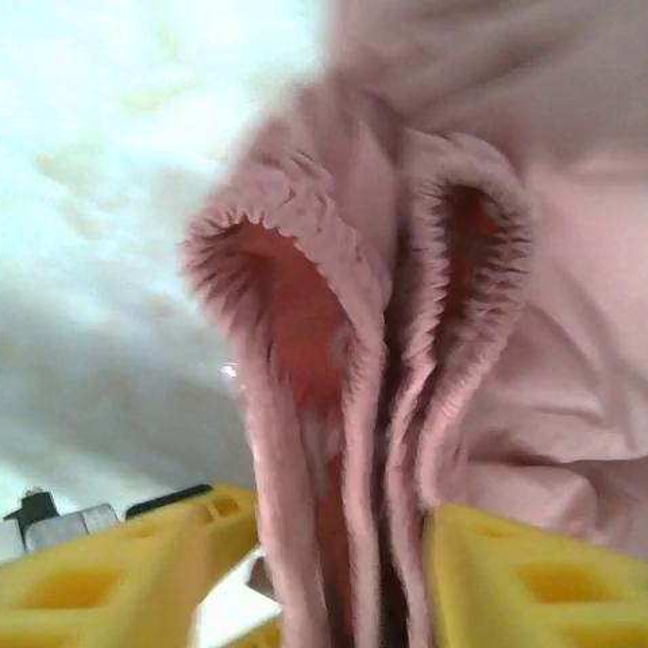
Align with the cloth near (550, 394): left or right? right
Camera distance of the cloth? approx. 0.206 metres
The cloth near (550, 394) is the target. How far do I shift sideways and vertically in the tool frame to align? 0.091 metres to the right; 0.040 metres down
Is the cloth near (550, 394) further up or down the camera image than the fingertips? up
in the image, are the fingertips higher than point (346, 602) yes
